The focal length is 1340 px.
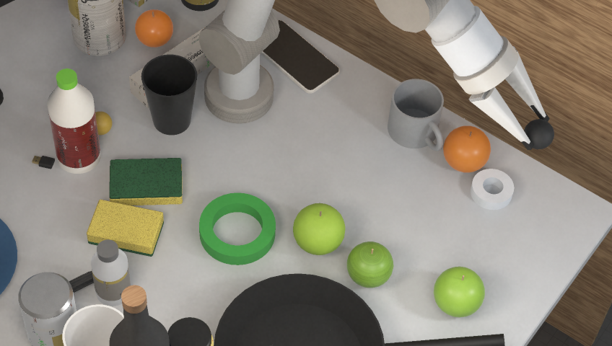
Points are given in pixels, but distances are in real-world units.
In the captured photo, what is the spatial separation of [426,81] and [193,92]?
36.8cm

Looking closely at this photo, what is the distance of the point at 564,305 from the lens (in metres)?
2.764

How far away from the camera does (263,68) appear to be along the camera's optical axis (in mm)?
2180

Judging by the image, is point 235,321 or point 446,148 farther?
point 446,148

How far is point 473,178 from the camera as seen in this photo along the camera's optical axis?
6.930 feet

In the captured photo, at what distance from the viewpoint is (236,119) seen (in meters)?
2.142

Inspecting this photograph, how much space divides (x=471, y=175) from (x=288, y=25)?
0.418m

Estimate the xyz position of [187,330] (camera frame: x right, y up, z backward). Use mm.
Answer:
(-160, -212, -1803)

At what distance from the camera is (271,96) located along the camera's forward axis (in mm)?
2155

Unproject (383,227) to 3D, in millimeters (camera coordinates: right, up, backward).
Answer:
(119, -83, -2051)

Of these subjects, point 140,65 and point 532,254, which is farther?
point 140,65

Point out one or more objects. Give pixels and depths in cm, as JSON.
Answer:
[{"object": "mug", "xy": [416, 114], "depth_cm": 217.7}, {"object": "bottle", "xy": [73, 124], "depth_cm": 198.4}]

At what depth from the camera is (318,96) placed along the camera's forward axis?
7.202 feet

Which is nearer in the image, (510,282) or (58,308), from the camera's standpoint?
(58,308)

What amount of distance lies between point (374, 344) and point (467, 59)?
1.519ft

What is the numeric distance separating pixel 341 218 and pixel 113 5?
1.689ft

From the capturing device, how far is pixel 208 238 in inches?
78.61

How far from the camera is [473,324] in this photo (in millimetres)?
1958
